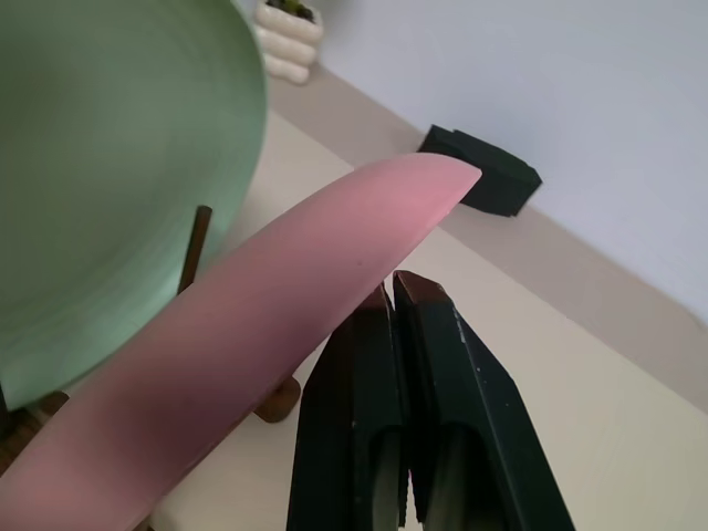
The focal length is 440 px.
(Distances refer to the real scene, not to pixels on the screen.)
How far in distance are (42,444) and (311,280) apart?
0.058 meters

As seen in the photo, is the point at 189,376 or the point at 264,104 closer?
the point at 189,376

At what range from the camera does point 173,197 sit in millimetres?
215

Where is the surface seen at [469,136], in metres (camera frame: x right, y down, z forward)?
(0.165, -0.176, 0.594)

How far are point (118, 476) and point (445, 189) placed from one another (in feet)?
0.253

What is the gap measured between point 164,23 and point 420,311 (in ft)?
0.496

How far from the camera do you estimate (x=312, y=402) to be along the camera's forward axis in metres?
0.065

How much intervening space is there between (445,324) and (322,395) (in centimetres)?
2.3

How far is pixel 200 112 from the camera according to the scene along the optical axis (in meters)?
0.195

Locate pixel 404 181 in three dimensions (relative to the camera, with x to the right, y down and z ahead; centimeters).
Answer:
(1.2, -1.7, 9.0)

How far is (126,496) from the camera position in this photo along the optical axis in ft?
0.216

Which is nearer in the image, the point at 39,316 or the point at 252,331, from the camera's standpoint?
the point at 252,331

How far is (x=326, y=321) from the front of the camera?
7.0cm

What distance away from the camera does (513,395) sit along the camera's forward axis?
6.4 cm

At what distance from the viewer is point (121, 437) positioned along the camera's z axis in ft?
0.225

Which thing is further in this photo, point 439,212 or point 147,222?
point 147,222

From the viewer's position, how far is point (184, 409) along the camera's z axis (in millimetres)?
67

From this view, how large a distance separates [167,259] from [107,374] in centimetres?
15.2

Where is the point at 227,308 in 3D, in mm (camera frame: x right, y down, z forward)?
(-21, 7, 74)

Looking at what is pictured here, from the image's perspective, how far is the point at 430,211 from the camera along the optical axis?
3.28 inches
